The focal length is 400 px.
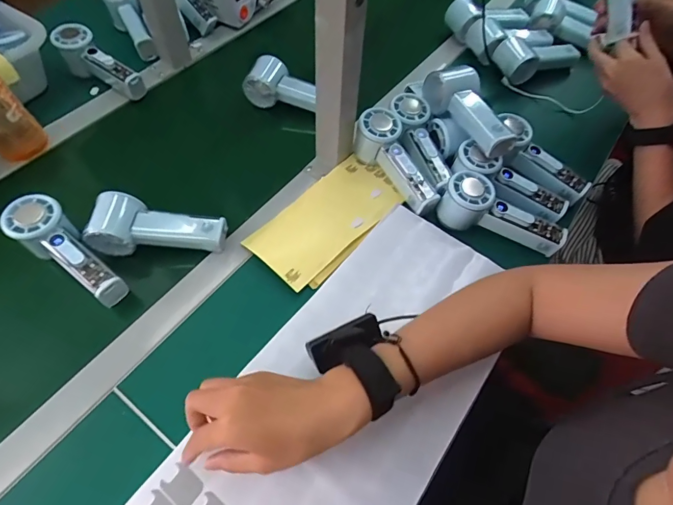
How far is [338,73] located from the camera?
0.449 meters

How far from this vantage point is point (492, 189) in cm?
49.5

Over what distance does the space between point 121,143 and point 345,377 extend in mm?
562

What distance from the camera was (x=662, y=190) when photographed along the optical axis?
58.6cm

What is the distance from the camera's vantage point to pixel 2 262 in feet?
1.973

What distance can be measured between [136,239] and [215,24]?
46.9cm

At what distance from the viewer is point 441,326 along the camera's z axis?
0.360m

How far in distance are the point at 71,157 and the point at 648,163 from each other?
2.828 feet

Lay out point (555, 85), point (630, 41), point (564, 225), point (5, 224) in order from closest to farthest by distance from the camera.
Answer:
point (5, 224)
point (564, 225)
point (630, 41)
point (555, 85)

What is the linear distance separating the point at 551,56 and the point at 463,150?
36.9cm

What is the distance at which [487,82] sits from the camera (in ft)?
2.177

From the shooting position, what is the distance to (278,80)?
61.4cm

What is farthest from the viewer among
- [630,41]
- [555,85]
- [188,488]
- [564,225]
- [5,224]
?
[555,85]

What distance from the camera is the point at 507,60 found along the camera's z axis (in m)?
0.674

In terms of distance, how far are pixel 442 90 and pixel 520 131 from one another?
0.398 ft

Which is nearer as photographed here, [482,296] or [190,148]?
[482,296]

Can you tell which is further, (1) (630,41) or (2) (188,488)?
(1) (630,41)

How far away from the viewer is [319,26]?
41.2 cm

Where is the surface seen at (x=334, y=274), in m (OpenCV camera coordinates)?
(-0.002, 0.026, 0.472)

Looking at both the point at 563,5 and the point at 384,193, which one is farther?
the point at 563,5

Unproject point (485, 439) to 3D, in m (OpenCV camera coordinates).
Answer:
(0.182, 0.229, 0.489)

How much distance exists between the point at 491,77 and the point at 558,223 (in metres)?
0.298

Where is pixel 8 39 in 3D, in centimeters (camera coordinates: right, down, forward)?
(-46.4, -30.2, 56.6)
